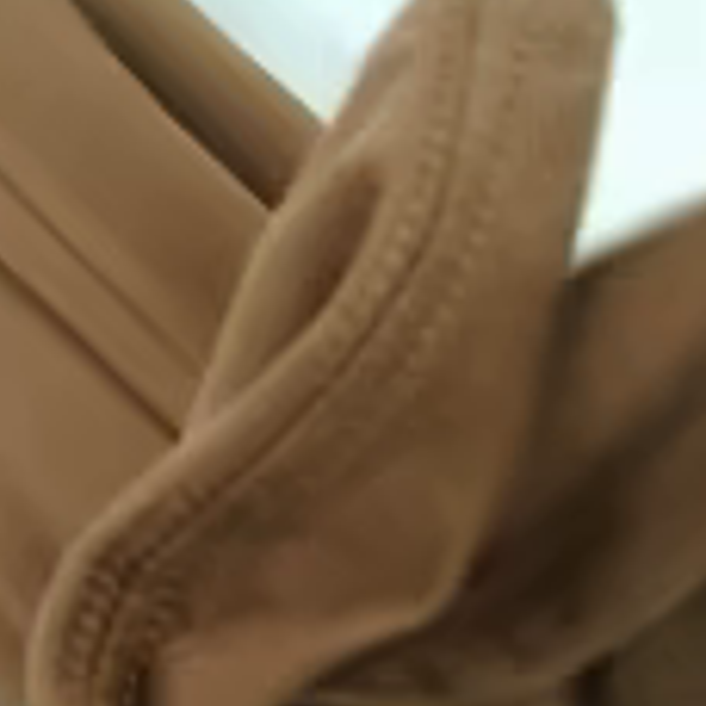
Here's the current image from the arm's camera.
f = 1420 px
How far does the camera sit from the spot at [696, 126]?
~31.2 centimetres.
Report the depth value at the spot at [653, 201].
~31.4 centimetres.
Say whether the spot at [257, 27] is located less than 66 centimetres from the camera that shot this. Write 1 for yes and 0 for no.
1
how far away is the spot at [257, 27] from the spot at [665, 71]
~8.8 centimetres.
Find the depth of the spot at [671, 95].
~31.4 centimetres.
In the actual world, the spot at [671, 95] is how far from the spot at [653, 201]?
~2.2 centimetres.
